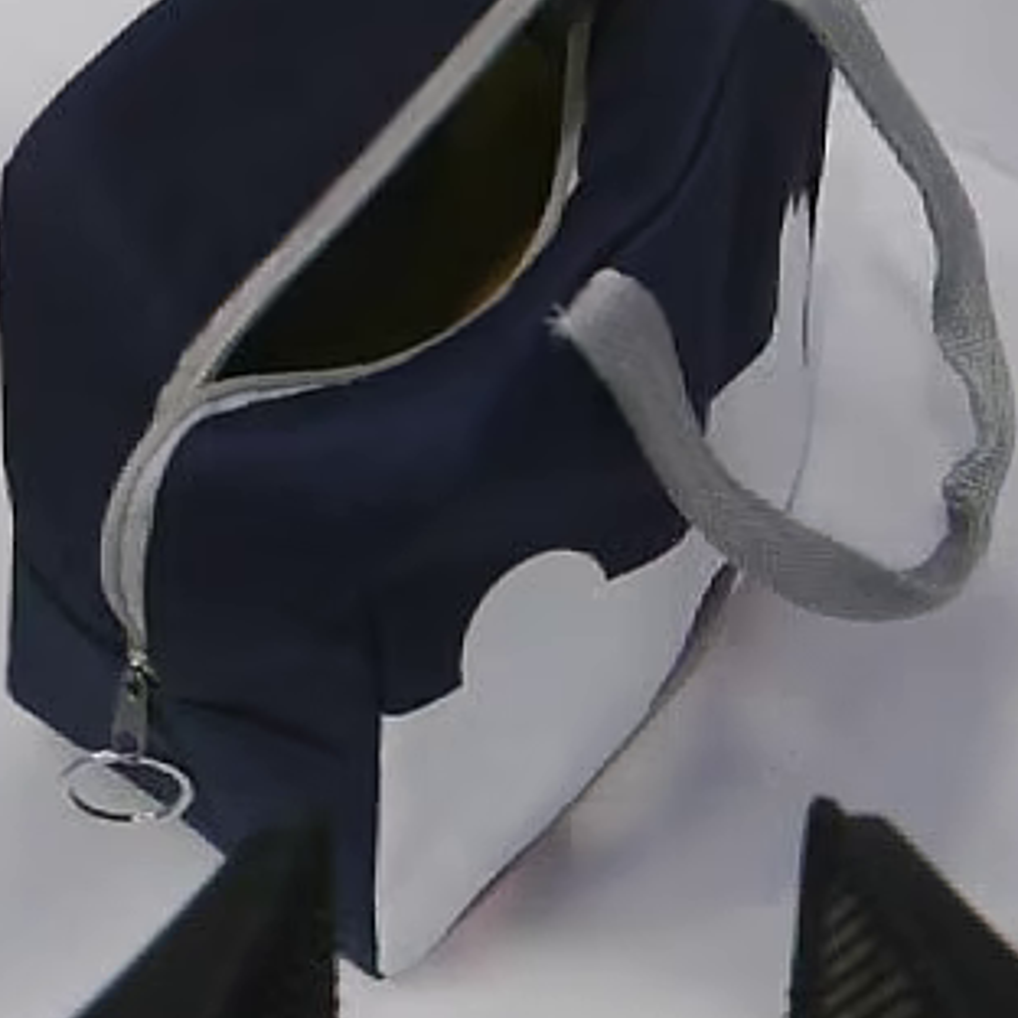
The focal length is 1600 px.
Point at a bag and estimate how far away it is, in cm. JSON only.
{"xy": [409, 246], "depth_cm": 35.5}
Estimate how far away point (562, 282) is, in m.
0.28
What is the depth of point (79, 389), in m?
0.32
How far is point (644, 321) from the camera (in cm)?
28.2
